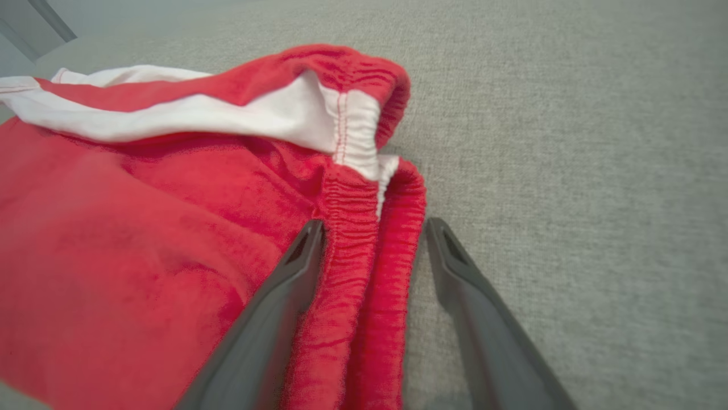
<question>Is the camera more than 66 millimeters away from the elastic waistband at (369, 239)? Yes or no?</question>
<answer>Yes.</answer>
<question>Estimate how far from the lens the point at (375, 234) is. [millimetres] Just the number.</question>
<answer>92</answer>
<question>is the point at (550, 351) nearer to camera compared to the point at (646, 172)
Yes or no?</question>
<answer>Yes.</answer>
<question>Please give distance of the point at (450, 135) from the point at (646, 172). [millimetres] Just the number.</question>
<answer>69</answer>
